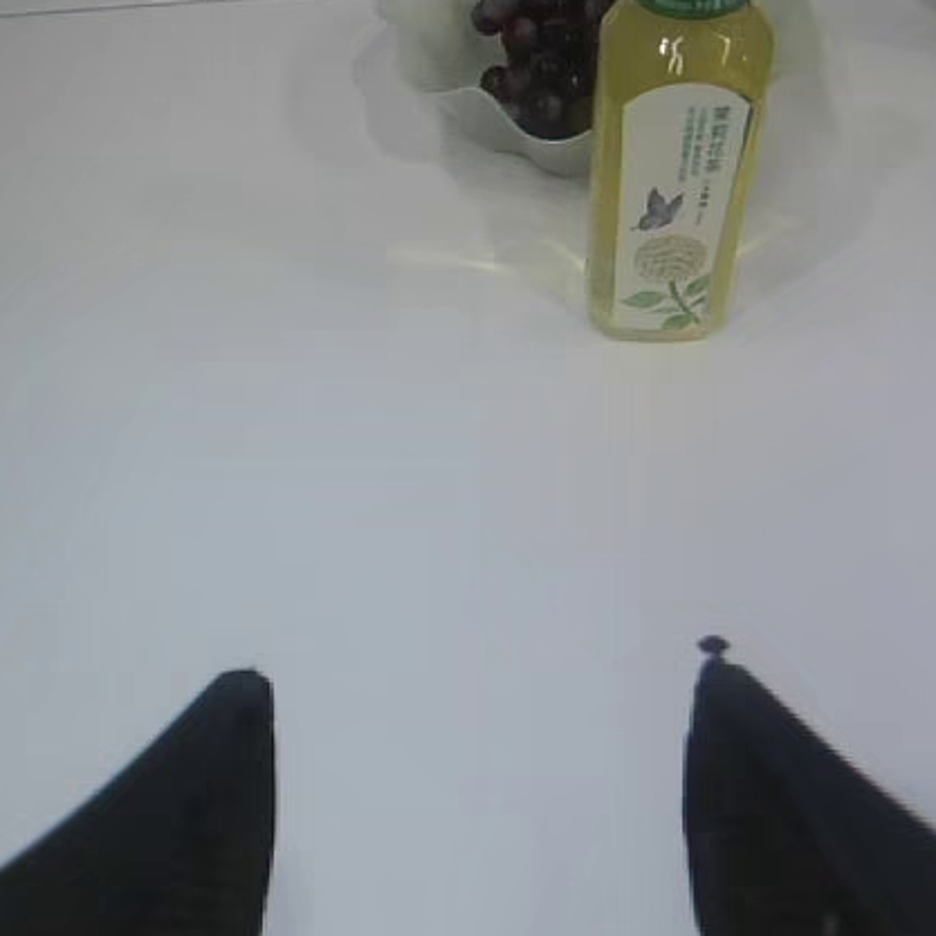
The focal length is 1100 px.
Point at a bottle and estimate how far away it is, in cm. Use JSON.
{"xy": [681, 142], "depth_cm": 40.3}
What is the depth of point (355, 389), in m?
0.476
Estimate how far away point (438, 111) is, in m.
0.599
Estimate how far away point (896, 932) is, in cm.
7.2
